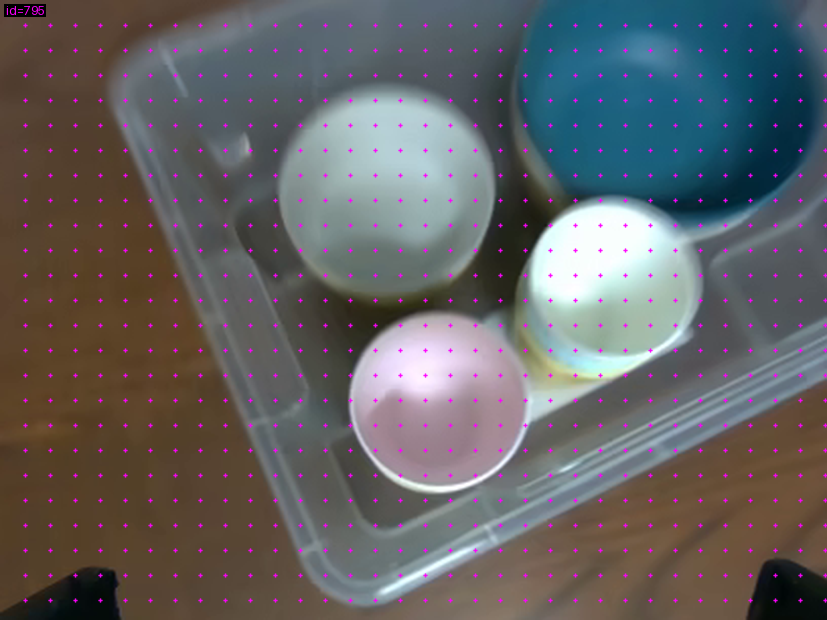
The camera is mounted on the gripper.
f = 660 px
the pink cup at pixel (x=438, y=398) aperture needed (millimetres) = 76
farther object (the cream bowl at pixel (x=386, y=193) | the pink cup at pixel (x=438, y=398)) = cream bowl
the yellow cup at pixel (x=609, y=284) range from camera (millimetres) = 344
